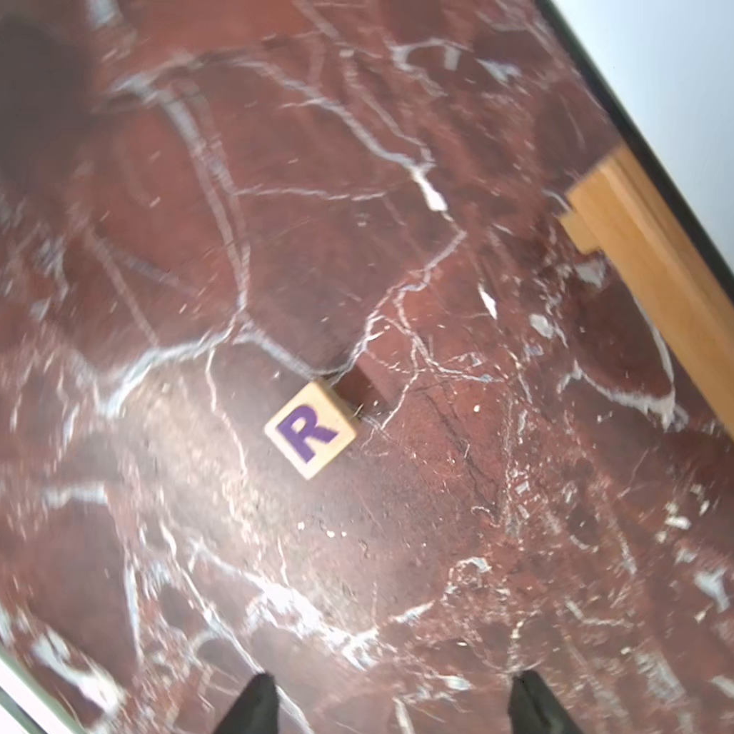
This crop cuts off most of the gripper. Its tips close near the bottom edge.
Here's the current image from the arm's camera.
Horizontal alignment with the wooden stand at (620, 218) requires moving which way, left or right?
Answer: Right.
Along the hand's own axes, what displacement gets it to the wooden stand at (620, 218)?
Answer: 78 millimeters right, 72 millimeters up and 118 millimeters forward.
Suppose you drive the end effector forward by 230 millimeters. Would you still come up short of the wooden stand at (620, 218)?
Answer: No.
